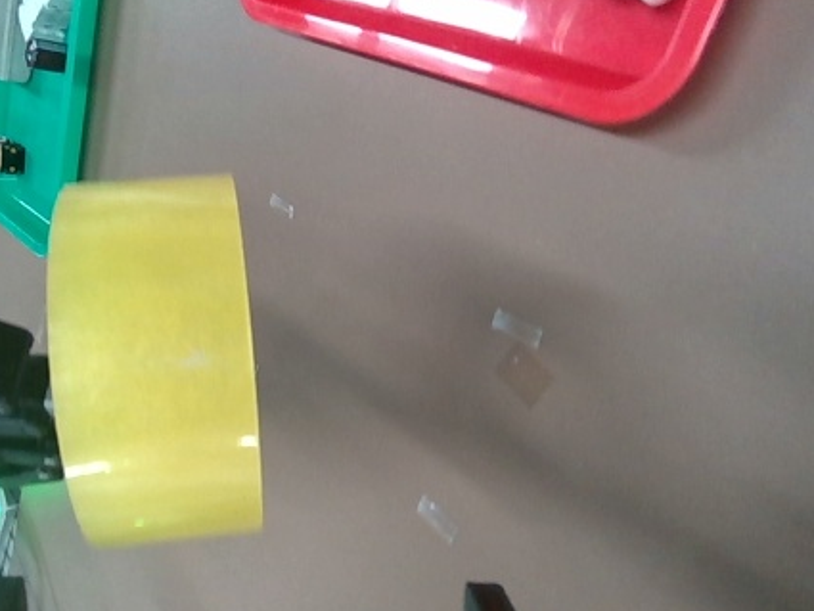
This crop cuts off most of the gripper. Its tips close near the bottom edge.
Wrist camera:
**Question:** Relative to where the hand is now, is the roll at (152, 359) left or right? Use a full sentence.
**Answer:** In the photo, the roll at (152, 359) is found to the left of the gripper.

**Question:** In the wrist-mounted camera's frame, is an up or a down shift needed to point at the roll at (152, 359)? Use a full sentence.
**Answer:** In my own camera frame, to point at the roll at (152, 359) I have to go up.

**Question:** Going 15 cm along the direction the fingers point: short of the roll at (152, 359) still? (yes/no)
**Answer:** No

